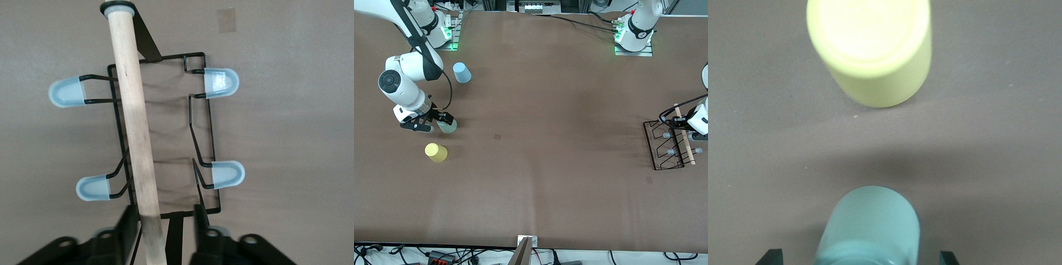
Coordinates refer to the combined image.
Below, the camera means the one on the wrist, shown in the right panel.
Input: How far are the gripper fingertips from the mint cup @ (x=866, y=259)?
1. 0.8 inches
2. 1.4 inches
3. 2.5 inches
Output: 2. 1.4 inches
